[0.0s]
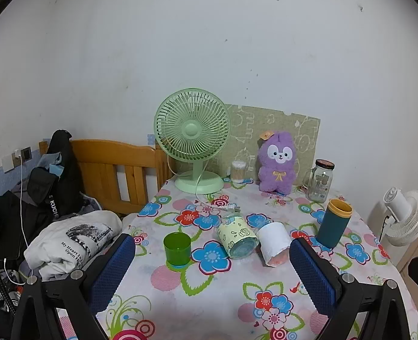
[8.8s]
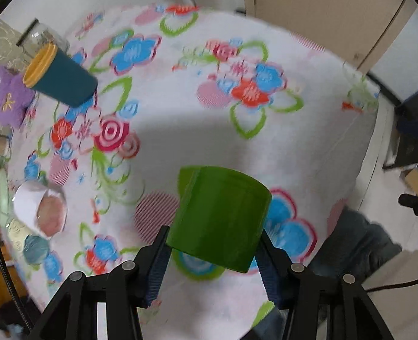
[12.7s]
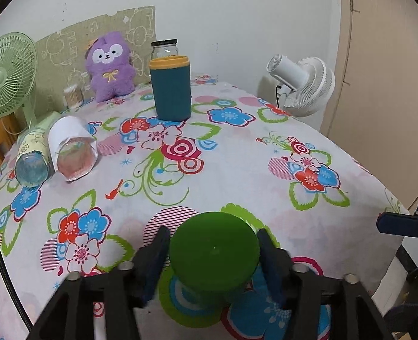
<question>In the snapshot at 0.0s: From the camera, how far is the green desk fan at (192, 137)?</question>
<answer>~50.1cm.</answer>
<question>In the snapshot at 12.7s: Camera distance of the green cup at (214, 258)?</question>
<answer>~8.7cm.</answer>
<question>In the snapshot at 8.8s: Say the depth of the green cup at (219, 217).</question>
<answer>~8.4cm.</answer>
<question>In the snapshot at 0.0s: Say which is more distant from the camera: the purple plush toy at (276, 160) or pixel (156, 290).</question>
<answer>The purple plush toy at (276, 160).</answer>
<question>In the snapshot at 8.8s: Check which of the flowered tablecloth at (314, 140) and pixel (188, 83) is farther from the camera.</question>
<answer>Pixel (188, 83).</answer>
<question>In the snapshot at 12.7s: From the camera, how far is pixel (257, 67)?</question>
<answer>~72.5cm.</answer>
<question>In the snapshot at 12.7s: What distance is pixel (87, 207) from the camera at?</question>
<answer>~16.7cm.</answer>
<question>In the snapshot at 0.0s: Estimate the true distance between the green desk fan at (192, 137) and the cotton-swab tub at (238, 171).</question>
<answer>~25.9cm.</answer>
